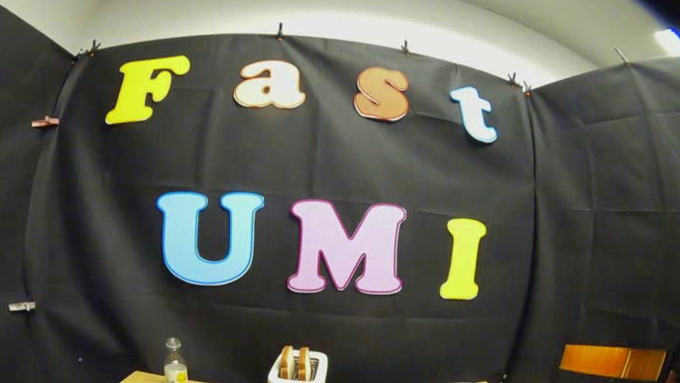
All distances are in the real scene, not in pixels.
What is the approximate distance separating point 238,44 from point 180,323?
119.0 centimetres

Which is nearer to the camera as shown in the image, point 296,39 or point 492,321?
point 492,321

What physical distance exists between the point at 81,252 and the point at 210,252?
1.573 ft

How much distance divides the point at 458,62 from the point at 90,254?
164.4 cm

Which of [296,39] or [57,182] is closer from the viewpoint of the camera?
[57,182]

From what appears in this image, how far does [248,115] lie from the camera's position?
103.1cm

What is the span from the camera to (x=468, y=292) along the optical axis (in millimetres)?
976

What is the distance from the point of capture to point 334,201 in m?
0.979

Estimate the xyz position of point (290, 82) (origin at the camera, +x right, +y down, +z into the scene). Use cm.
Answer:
(-15.7, -44.9, 108.5)

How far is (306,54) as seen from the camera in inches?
43.91

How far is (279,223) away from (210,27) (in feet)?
3.405

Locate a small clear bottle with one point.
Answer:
[173,361]

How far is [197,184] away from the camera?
94.4 cm

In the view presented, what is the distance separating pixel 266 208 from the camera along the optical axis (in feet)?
3.117

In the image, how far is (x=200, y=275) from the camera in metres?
0.869

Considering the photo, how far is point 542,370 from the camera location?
0.823 meters

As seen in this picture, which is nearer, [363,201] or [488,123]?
[363,201]

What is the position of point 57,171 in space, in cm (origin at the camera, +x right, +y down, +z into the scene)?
(-100.3, -16.1, 84.0)
